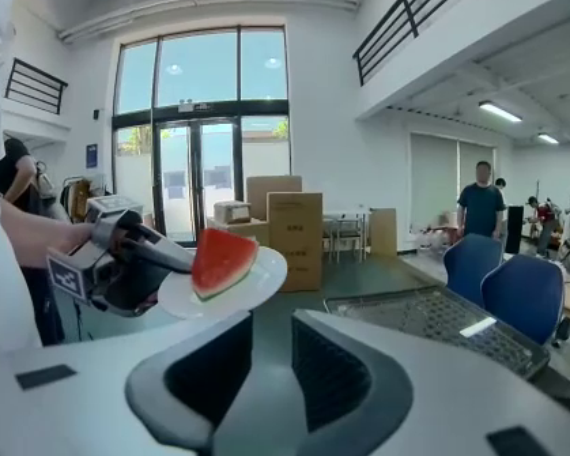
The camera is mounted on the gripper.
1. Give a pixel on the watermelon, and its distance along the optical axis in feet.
(225,260), 0.7 ft
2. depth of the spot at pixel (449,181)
I'd say 12.8 ft.
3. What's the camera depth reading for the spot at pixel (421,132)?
I'd say 11.7 ft.
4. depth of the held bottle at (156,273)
I can't spot any held bottle.
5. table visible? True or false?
true
